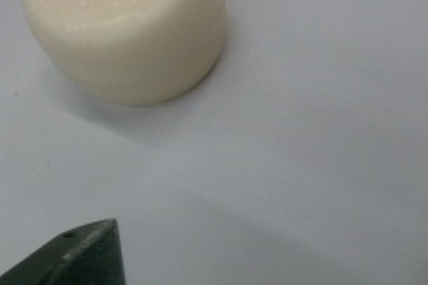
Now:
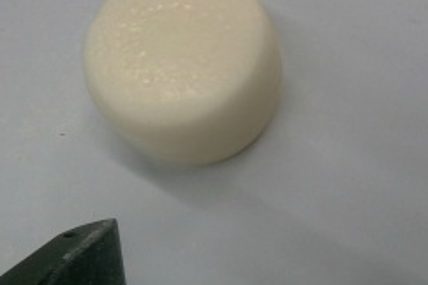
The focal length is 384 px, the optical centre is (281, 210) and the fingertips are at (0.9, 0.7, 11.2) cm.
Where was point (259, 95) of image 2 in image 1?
[200, 14]
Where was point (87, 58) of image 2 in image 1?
out of view
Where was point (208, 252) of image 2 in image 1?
[164, 186]
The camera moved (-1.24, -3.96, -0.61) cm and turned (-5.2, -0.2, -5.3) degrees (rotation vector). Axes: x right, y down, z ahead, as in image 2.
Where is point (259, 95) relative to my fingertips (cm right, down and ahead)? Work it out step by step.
In image 1: (200, 14)
Lens distortion: small
With the camera's turn undone = (200, 14) rotated by (5.2, 0.2, 5.3) degrees = (218, -39)
Shift in y = -39 - 95 = -134 px
Pixels from centre = -39 - 210 = -249 px
Depth = (focal length · move down - pixels from centre · move ahead) / shift = (384 · (-3.96) - (-249) · (-0.61)) / (-134) = (-1520.64 - 151.89) / (-134) = -1672.53 / (-134) = 12.5 cm
Right of the camera = (x - centre x) · depth / focal length = (259 - 281) · 12.5 / 384 = -0.7 cm
Down from the camera = (y - centre y) · depth / focal length = (95 - 210) · 12.5 / 384 = -3.7 cm
From the fingertips = (right, down, depth) - fingertips = (-0.7, -3.7, 12.5) - (0.9, 0.7, 11.2) = (-1.6, -4.4, 1.3) cm
Is that point where the fingertips would close? no
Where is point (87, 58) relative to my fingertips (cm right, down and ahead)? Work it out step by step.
In image 1: out of view, so can't triangulate
Estimated depth ≈ 12.2 cm
Right of the camera = (x - centre x) · depth / focal length = (87 - 281) · 12.2 / 384 = -6.2 cm
Down from the camera = (y - centre y) · depth / focal length = (58 - 210) · 12.2 / 384 = -4.8 cm
From the fingertips = (right, down, depth) - fingertips = (-6.2, -4.8, 12.2) - (0.9, 0.7, 11.2) = (-7.1, -5.5, 1.0) cm
Is that point where the fingertips would close? no
